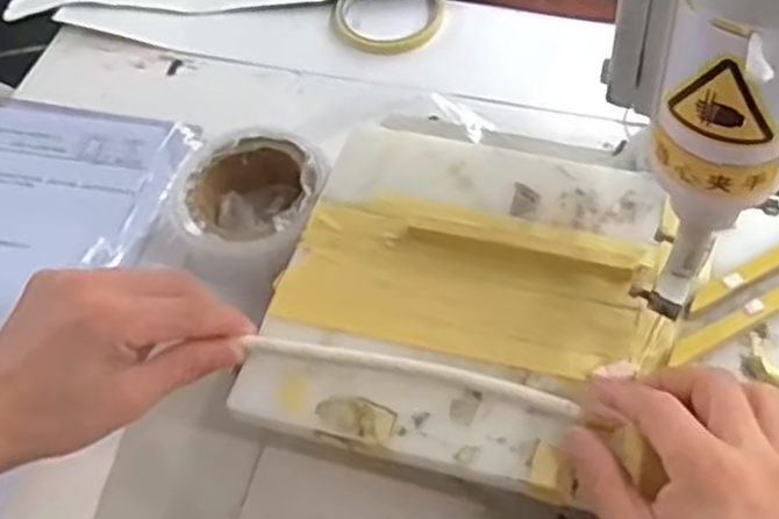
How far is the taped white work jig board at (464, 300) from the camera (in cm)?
47.8
